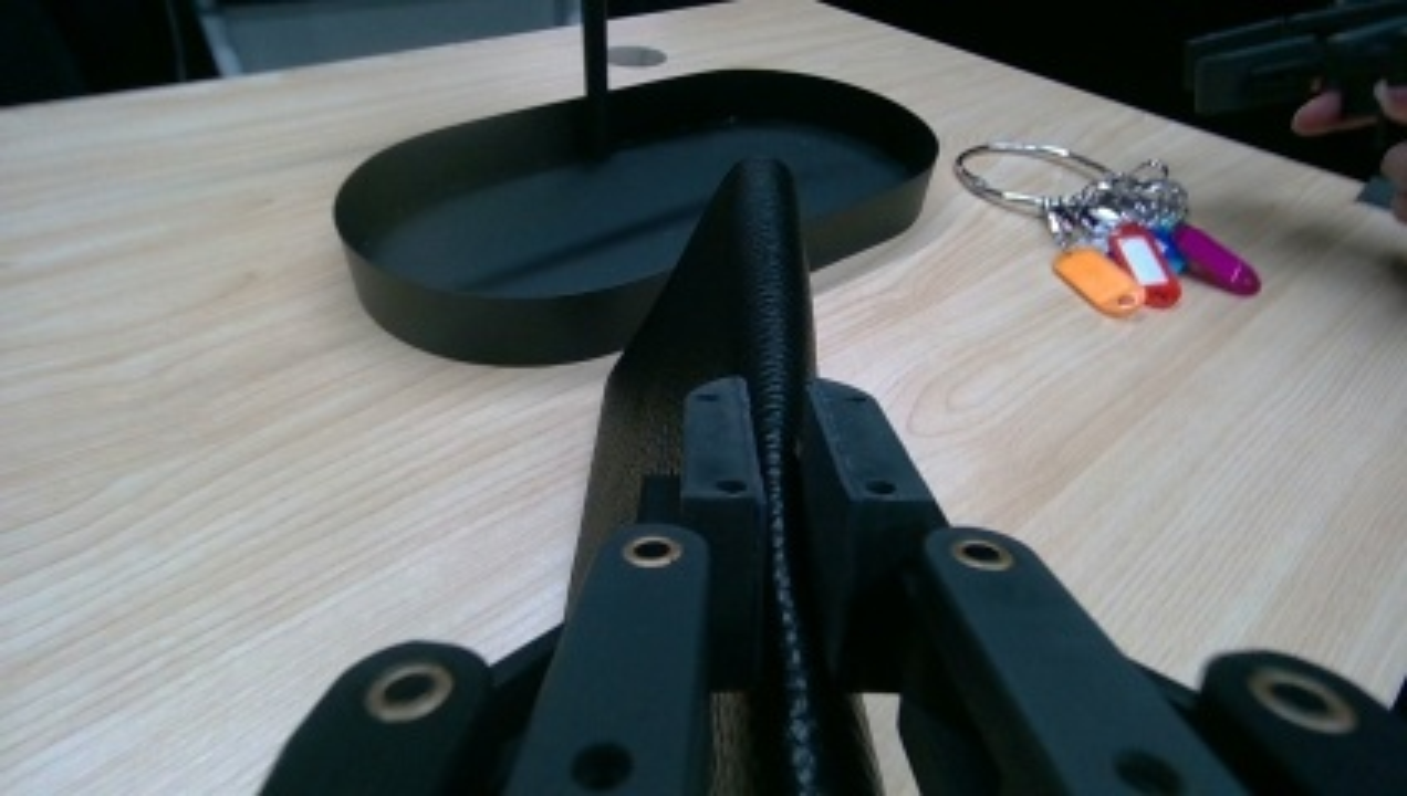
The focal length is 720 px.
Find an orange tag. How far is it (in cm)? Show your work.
Position in the image: (1106, 286)
Endpoints: (1062, 254), (1137, 309)
Apparent size = √((1137 − 1062)² + (309 − 254)²) = 93 px
Real size ≈ 4.2 cm
Distance from the camera = focal length × real size / apparent size = 720 × 4.2 / 93 = 32.5 cm
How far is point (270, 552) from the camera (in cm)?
19.7
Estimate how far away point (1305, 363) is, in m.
0.29
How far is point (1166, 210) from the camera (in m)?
0.35
